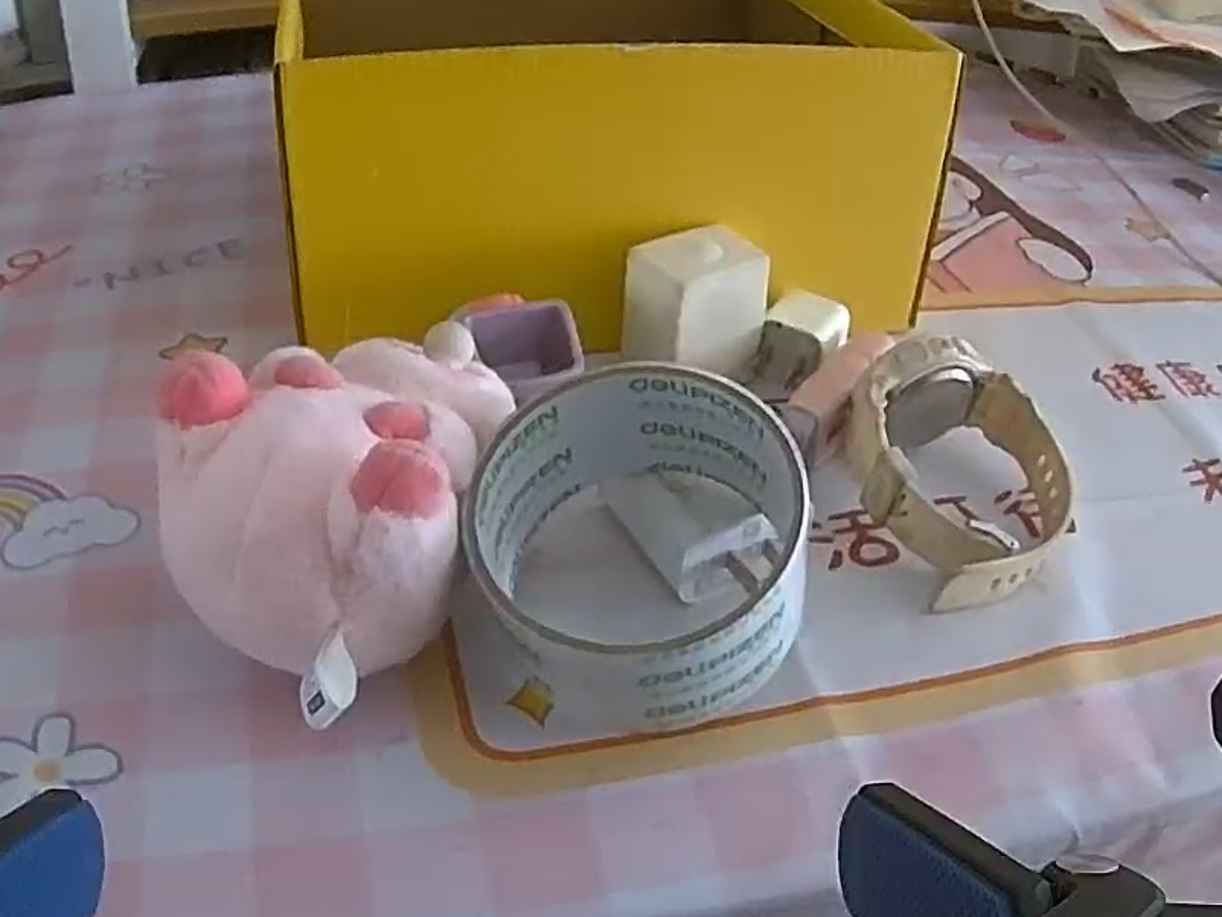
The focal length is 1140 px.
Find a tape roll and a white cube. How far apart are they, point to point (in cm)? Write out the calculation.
Tape roll: pixel (610, 424), depth ~ 29.9 cm
White cube: pixel (695, 293), depth ~ 35.7 cm
Difference across the image ~ 5.9 cm
Depth difference = 35.7 - 29.9 = 5.8 cm
Total distance = sqrt(difference across the image**2 + depth difference**2) = sqrt(5.9**2 + 5.8**2) = 8.3 cm
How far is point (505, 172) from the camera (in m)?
0.359
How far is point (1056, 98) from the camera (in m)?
0.679
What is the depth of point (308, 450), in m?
0.258
